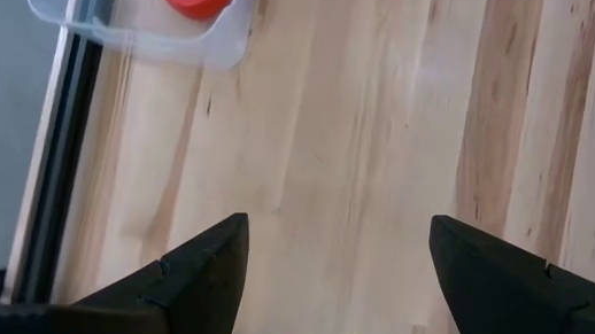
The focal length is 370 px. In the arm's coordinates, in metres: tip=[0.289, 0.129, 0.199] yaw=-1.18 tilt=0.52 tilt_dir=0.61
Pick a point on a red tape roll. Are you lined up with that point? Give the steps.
Red tape roll: at (199, 2)
Spot straight below the gripper: (354, 236)
Offset right in the picture ≈ -0.119 m
Offset up in the picture ≈ 0.185 m
Picture right, in the arm's axes = (cos(yaw), sin(yaw)) = (cos(-1.18), sin(-1.18)) = (0.381, -0.925)
Picture up, in the arm's axes = (-sin(yaw), cos(yaw)) = (0.925, 0.381)
Move = offset right · picture right + offset up · picture up = -0.119 · (0.381, -0.925) + 0.185 · (0.925, 0.381) = (0.126, 0.181) m
Target = tip + move = (0.289, 0.129) + (0.126, 0.181) = (0.415, 0.310) m
Length of the move = √(0.126² + 0.181²) = 0.221 m
Lined up (within 0.02 m)? 0.221 ≥ 0.02, so no
